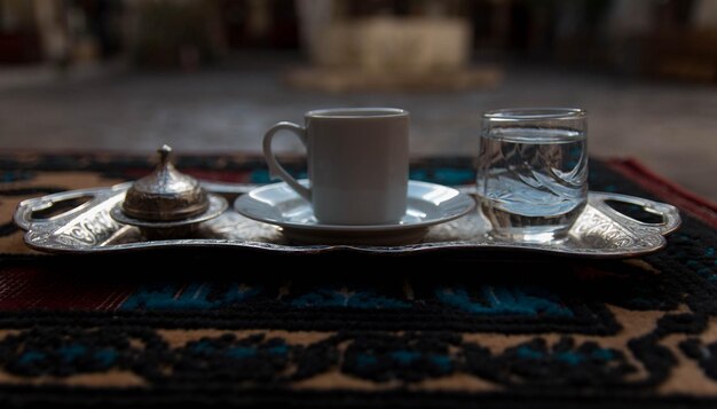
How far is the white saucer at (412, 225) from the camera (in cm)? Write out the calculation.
Edges: (234, 207), (476, 204)
True span ≈ 19.2 cm
Span in the image = sqrt((476 - 234)^2 + (207 - 204)^2) = 242 px
Focal length ≈ 640 px
Distance from the camera = focal length * true span / span in the image = 640 * 19.2 / 242 = 50.8 cm
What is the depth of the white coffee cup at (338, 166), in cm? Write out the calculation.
Edges: (263, 153), (409, 153)
True span ≈ 11.0 cm
Span in the image = 409 - 263 = 146 px
Distance from the camera = focal length * true span / span in the image = 640 * 11.0 / 146 = 48.2 cm
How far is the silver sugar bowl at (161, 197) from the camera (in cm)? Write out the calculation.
Edges: (172, 150), (110, 216)
True span ≈ 6.9 cm
Span in the image = sqrt((172 - 110)^2 + (216 - 150)^2) = 91 px
Distance from the camera = focal length * true span / span in the image = 640 * 6.9 / 91 = 48.5 cm
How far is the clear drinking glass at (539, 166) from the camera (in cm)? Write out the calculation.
Edges: (532, 108), (532, 241)
True span ≈ 9.7 cm
Span in the image = 241 - 108 = 133 px
Distance from the camera = focal length * true span / span in the image = 640 * 9.7 / 133 = 46.7 cm
